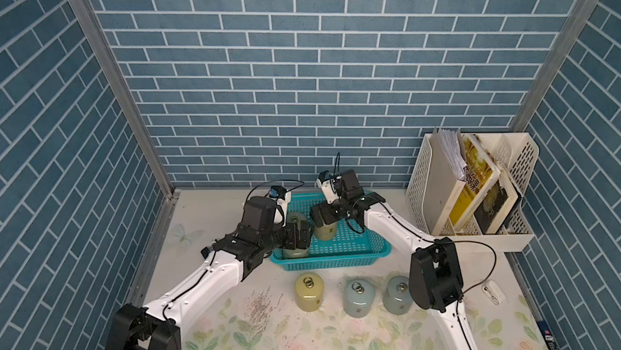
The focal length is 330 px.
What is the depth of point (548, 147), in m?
0.943
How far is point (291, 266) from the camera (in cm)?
97.5
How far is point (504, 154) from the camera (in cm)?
101.6
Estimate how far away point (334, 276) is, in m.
1.002
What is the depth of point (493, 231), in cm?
104.7
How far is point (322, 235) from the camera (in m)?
1.093
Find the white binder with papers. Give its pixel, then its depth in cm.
(447, 160), 88.7 cm
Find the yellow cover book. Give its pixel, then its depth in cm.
(482, 171), 94.2 cm
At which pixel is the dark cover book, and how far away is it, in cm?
(491, 212), 102.3 cm
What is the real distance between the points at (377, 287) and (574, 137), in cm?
64.8
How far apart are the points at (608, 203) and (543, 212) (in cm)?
21.2
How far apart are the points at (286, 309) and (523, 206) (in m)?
0.815
